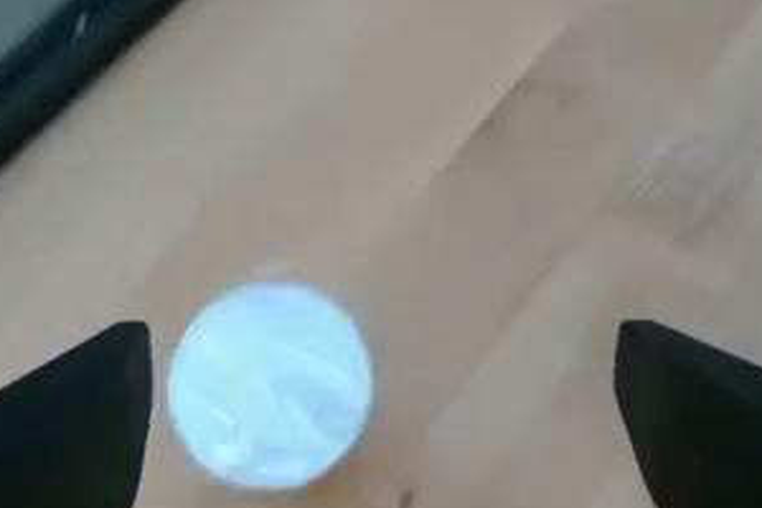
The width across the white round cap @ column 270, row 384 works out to 4 cm.
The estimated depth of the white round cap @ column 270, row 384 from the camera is 18 cm.
